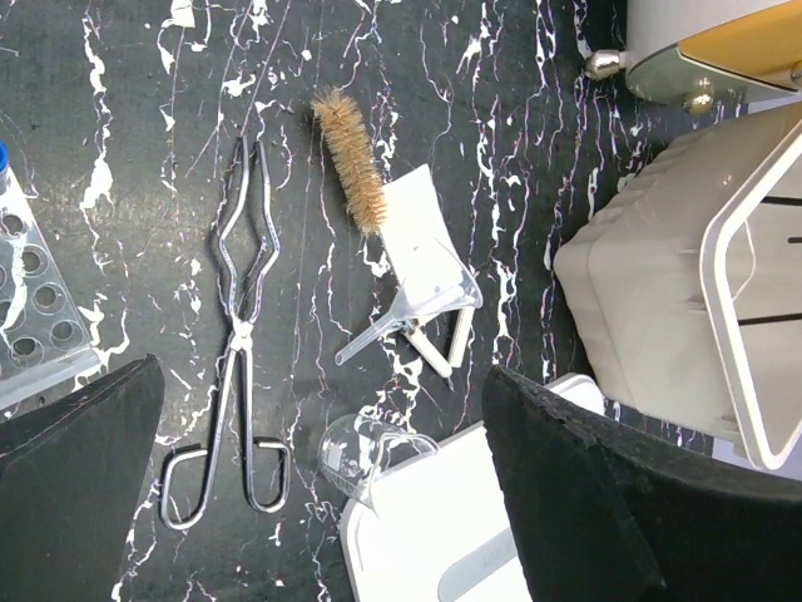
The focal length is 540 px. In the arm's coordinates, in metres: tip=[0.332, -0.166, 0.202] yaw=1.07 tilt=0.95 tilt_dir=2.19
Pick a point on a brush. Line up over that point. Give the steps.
Brush: at (337, 113)
Spot straight below the gripper: (150, 321)
Gap right in the image ≈ 0.108 m
Gap up in the image ≈ 0.126 m
Image right, in the arm's axes = (cos(yaw), sin(yaw)) = (cos(1.07), sin(1.07)) = (0.480, 0.877)
Image up, in the arm's axes = (-sin(yaw), cos(yaw)) = (-0.877, 0.480)
Move = gap right · image right + gap up · image up = 0.108 · (0.480, 0.877) + 0.126 · (-0.877, 0.480) = (-0.059, 0.155) m
New position = tip + move = (0.332, -0.166) + (-0.059, 0.155) = (0.273, -0.011) m
Distance to move = √((-0.059)² + 0.155²) = 0.166 m
Lined up before the move (within 0.02 m)? 0.166 ≥ 0.02, so no
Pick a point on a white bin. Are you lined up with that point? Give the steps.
White bin: at (696, 266)
Spot straight below the gripper: (150, 321)
Gap right in the image ≈ 0.317 m
Gap up in the image ≈ 0.033 m
Image right, in the arm's axes = (cos(yaw), sin(yaw)) = (cos(1.07), sin(1.07)) = (0.480, 0.877)
Image up, in the arm's axes = (-sin(yaw), cos(yaw)) = (-0.877, 0.480)
Move = gap right · image right + gap up · image up = 0.317 · (0.480, 0.877) + 0.033 · (-0.877, 0.480) = (0.123, 0.294) m
New position = tip + move = (0.332, -0.166) + (0.123, 0.294) = (0.455, 0.128) m
Distance to move = √(0.123² + 0.294²) = 0.319 m
Lined up (within 0.02 m)? 0.319 ≥ 0.02, so no
